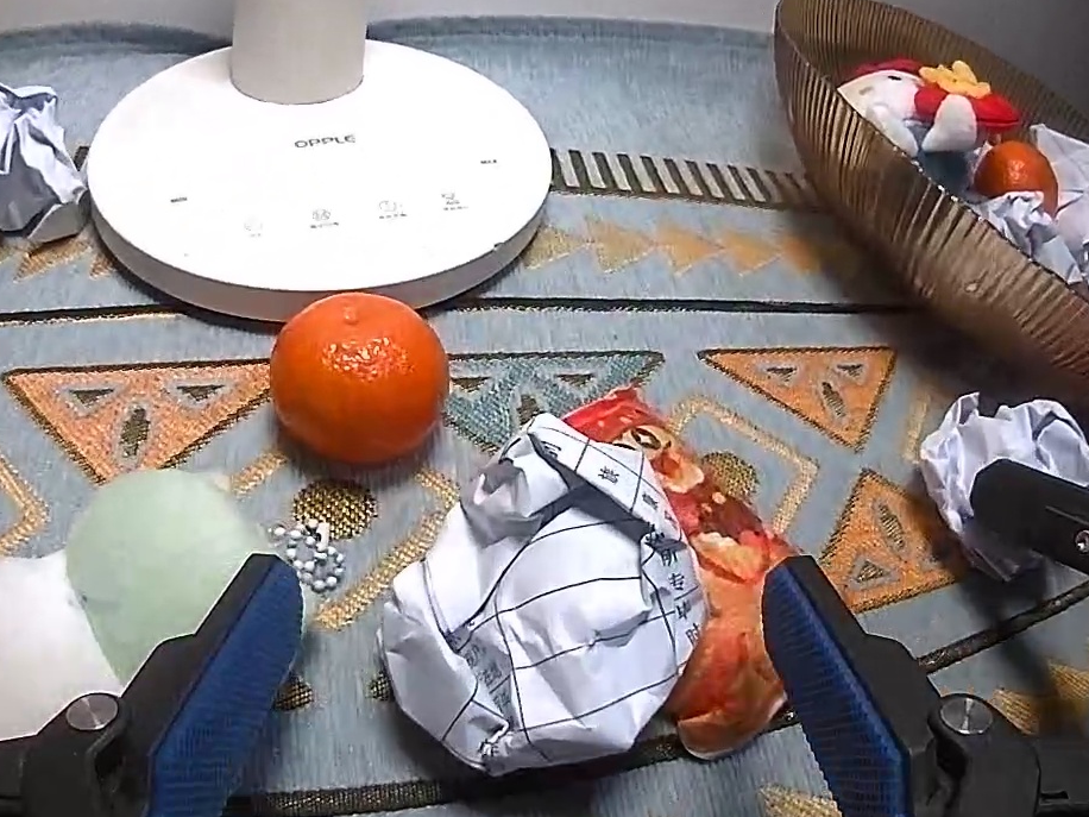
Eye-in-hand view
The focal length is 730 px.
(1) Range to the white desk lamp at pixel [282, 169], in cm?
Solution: The white desk lamp at pixel [282, 169] has a depth from the camera of 21.0 centimeters.
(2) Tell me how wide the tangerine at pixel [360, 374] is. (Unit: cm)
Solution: The span of the tangerine at pixel [360, 374] from edge to edge is 3.9 centimeters.
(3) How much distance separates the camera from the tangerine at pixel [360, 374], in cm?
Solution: The tangerine at pixel [360, 374] sits 14.9 centimeters from the camera.
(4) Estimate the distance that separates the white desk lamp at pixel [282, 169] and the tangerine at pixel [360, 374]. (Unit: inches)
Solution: The Euclidean distance from the white desk lamp at pixel [282, 169] to the tangerine at pixel [360, 374] measures 3.8 inches.
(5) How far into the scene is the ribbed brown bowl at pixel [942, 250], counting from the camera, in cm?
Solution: Looking through the camera, the ribbed brown bowl at pixel [942, 250] is about 19.4 centimeters away.
